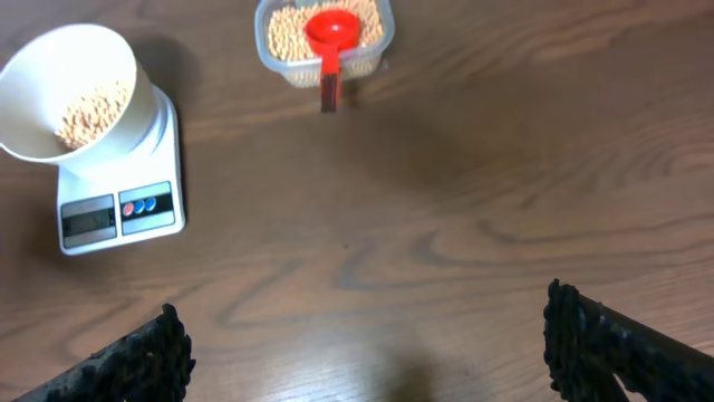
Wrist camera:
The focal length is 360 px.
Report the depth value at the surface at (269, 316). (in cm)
Somewhere near 40.0 centimeters.
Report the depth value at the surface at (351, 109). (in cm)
Somewhere near 46.2 centimeters.
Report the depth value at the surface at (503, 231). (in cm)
Somewhere near 40.2 centimeters.
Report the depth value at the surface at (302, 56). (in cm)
Somewhere near 43.1 centimeters.
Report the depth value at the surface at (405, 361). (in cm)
Somewhere near 37.5 centimeters.
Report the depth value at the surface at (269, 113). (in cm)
Somewhere near 47.2 centimeters.
